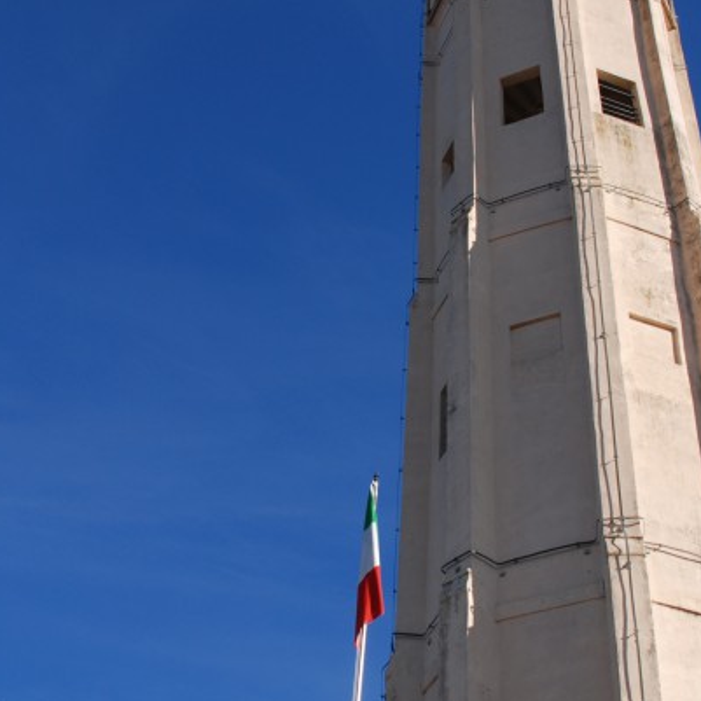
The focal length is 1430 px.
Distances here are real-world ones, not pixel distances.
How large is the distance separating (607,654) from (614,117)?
12.5m

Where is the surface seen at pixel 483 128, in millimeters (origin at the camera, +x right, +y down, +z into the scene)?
(2799, -4682, 30009)

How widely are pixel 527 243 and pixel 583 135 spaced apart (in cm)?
264

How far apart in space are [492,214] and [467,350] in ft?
12.0

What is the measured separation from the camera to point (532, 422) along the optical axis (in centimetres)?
2501

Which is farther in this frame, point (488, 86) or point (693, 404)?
point (488, 86)

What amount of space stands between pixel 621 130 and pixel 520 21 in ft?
13.3

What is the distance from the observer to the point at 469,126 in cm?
2977

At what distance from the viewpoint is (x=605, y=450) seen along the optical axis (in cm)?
2349

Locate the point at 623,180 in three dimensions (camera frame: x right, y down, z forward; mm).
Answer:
(5426, -3373, 28256)

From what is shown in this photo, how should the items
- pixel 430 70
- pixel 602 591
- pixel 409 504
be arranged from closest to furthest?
1. pixel 602 591
2. pixel 409 504
3. pixel 430 70

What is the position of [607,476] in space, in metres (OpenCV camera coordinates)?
(4.16, 2.04, 23.18)

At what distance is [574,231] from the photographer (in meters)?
26.7

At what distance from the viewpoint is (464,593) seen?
22769mm

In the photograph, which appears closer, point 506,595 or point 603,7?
point 506,595

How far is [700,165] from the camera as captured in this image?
30.4 m

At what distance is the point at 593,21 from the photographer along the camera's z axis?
31.3 meters

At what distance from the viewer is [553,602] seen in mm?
22503

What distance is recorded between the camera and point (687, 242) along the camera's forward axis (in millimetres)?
27714

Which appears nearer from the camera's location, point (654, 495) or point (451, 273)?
point (654, 495)

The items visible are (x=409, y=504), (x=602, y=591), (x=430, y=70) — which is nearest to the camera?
(x=602, y=591)

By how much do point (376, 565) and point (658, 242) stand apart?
33.7ft

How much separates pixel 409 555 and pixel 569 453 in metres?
4.22
